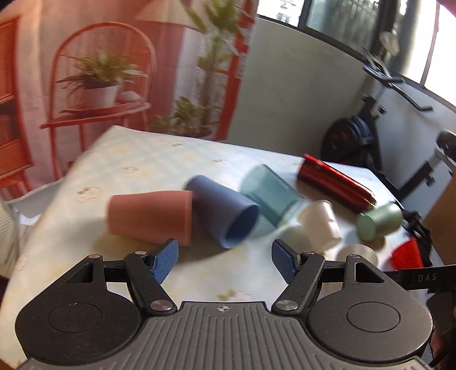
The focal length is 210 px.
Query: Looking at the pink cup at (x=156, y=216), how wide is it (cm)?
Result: around 6.0 cm
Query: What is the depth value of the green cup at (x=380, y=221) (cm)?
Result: around 33.0 cm
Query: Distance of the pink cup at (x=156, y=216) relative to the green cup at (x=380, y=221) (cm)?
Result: around 39.5 cm
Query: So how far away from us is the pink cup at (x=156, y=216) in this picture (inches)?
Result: around 9.3 in
